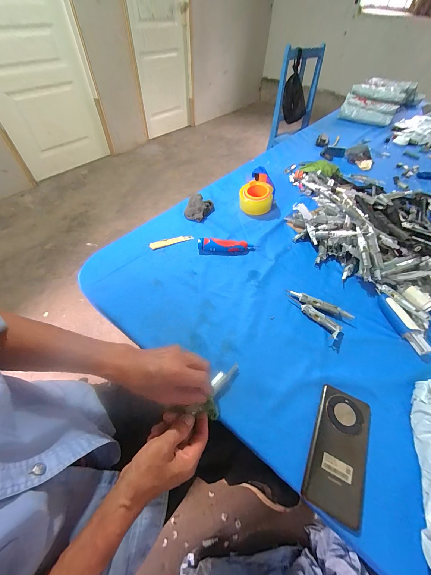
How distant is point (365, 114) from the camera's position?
1174 millimetres

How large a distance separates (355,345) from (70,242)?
1682mm

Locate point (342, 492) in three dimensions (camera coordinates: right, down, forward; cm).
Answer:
(17.4, 28.1, 31.3)

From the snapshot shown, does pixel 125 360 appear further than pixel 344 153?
No

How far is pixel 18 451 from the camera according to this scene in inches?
10.33

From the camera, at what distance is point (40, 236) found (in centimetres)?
161.5

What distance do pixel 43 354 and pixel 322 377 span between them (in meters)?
0.45

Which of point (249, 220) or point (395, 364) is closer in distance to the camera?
point (395, 364)

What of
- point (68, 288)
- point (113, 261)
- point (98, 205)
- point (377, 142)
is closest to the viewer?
point (113, 261)

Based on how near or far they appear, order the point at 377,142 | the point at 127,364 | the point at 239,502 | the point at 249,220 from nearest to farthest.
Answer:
1. the point at 127,364
2. the point at 249,220
3. the point at 239,502
4. the point at 377,142

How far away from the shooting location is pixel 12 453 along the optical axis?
0.838 feet

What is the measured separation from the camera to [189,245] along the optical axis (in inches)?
24.05

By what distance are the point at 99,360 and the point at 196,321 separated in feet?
0.64

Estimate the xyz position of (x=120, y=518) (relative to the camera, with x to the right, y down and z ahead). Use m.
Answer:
(-0.110, 0.267, 0.264)

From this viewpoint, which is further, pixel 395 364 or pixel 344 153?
pixel 344 153

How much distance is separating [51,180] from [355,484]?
268.1 cm

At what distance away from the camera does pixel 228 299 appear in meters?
0.52

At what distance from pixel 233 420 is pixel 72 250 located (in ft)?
5.04

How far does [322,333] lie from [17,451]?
0.50 metres

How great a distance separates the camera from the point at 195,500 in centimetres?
78.3

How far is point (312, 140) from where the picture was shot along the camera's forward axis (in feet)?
3.55

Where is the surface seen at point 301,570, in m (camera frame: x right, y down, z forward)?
(0.234, 0.774, 0.626)

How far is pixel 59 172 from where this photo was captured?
6.837 ft
